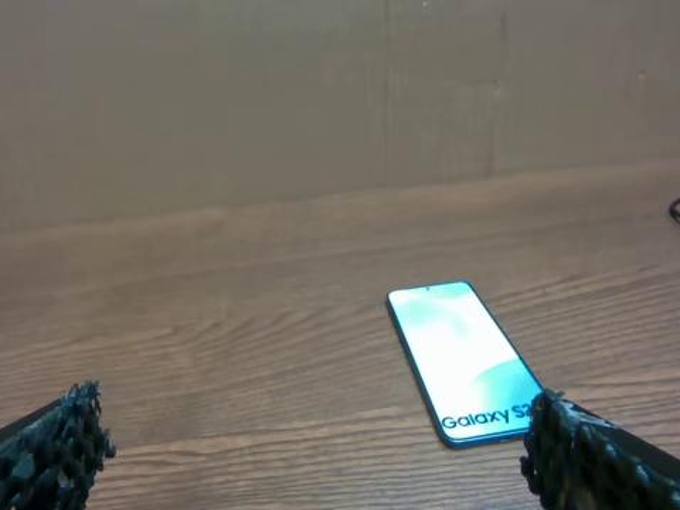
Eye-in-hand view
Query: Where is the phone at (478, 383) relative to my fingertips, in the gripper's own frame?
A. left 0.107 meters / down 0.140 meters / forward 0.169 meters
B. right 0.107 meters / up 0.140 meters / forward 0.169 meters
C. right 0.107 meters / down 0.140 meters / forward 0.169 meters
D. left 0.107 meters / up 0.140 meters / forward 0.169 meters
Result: C
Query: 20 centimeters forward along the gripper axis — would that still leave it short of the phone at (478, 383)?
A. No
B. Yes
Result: A
